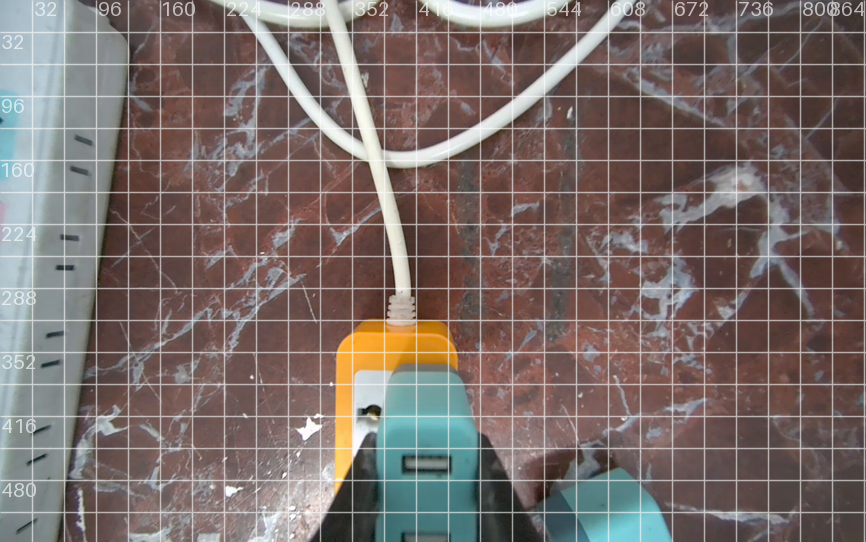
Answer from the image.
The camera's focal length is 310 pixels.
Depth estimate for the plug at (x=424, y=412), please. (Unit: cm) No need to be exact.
8 centimeters
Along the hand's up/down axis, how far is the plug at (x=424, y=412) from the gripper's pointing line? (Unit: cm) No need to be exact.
2 centimeters up
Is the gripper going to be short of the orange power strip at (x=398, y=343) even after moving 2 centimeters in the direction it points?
yes
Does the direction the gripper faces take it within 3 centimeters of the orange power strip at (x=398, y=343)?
yes
